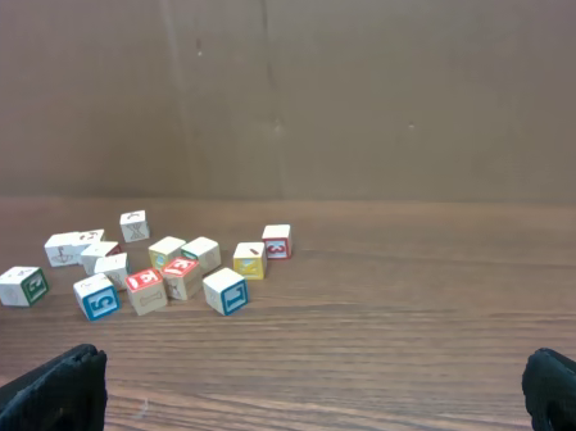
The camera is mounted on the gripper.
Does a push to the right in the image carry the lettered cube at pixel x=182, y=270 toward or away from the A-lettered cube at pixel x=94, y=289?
away from
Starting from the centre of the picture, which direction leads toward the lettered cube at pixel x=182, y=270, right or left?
left
